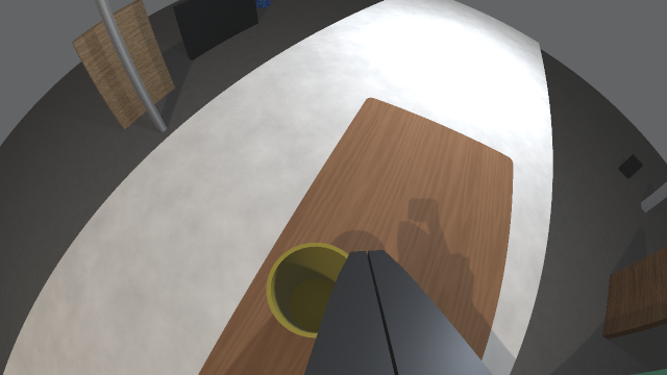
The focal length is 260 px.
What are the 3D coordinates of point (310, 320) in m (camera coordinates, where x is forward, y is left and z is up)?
(0.247, 0.024, -0.138)

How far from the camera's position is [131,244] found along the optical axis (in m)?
0.277

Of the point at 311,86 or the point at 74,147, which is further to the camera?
the point at 74,147

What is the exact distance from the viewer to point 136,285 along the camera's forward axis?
0.249 meters

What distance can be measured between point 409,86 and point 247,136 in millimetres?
312

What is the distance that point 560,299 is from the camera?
957 millimetres

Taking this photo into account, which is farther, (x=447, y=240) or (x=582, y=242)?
(x=582, y=242)

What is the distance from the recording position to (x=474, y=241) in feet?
0.998

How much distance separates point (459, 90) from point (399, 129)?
207 mm

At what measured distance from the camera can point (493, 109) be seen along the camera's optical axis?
0.453 meters

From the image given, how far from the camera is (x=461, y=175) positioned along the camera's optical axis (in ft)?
1.176

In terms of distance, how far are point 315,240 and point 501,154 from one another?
347mm

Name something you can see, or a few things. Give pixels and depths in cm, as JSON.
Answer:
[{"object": "mug", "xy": [307, 290], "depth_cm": 26.5}]

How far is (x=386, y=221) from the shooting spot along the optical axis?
0.316 m

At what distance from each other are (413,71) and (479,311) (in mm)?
462

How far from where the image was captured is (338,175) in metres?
0.348

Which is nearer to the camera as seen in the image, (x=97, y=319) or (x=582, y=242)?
(x=97, y=319)

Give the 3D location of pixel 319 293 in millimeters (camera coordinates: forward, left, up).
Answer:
(263, 15, -113)
